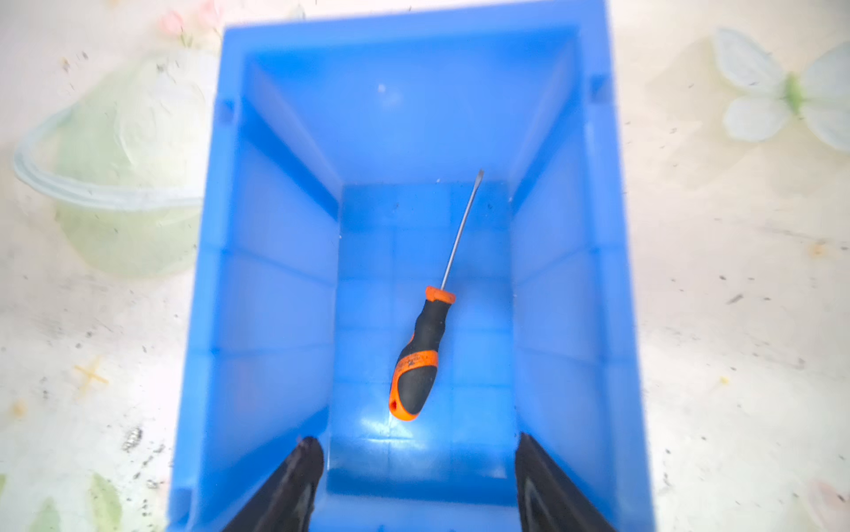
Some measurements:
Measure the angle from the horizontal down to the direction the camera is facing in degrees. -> 79 deg
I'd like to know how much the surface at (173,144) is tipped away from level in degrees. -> 0 deg
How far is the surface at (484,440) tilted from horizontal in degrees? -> 2 deg
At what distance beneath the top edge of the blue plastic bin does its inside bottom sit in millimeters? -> 108 mm
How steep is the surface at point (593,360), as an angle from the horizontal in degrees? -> 84 deg
